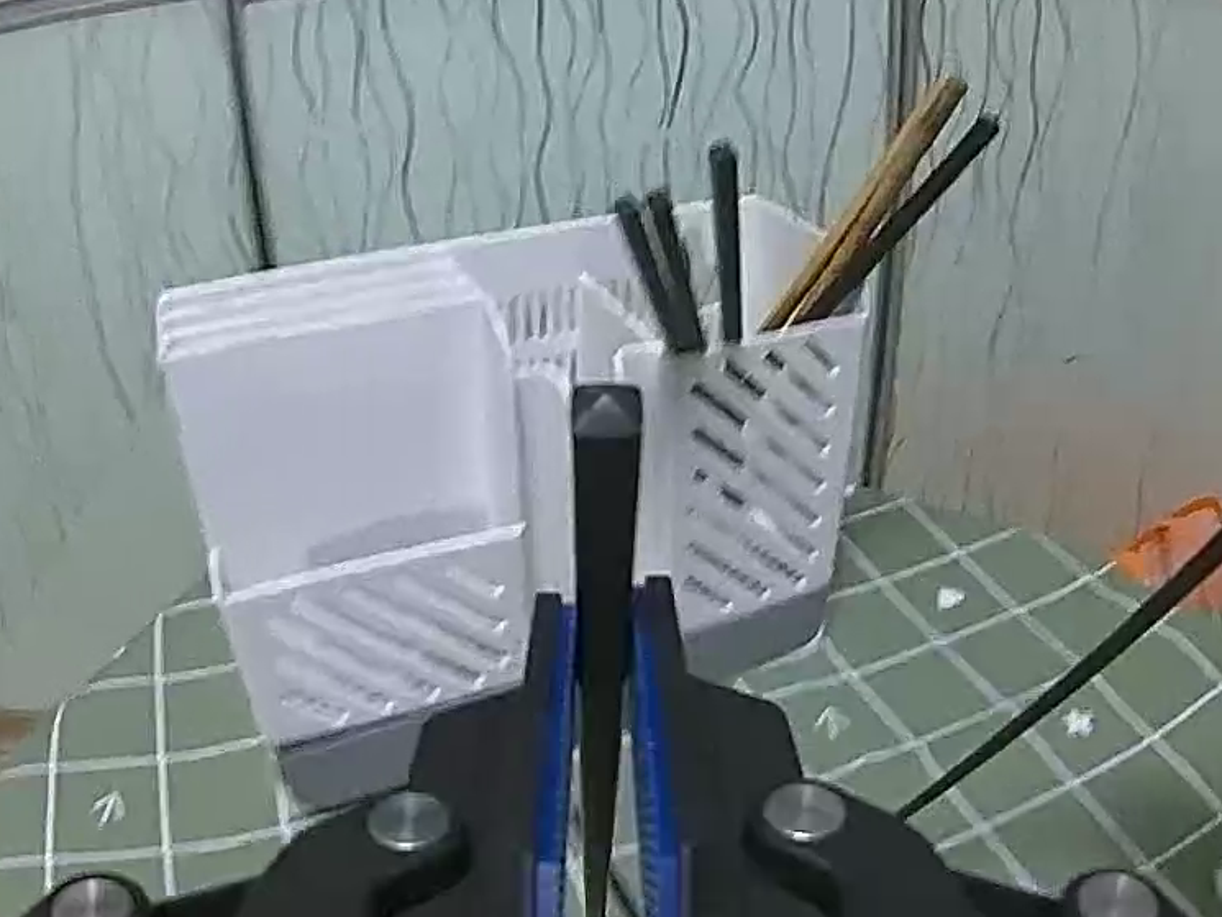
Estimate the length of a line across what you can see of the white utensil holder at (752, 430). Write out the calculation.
Physical span ≈ 23.8 cm
Edge pixels: (204, 522), (860, 408)
Apparent span = √((860 − 204)² + (522 − 408)²) = 666 px
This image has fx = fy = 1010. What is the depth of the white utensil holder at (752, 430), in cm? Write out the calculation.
Distance from the camera = focal length × physical span / apparent span = 1010 × 23.8 / 666 = 36.1 cm
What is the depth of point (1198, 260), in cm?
74.4
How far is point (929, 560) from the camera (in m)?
0.483
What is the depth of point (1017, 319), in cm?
74.5
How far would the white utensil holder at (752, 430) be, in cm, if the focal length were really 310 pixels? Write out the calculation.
Distance from the camera = focal length × physical span / apparent span = 310 × 23.8 / 666 = 11.1 cm
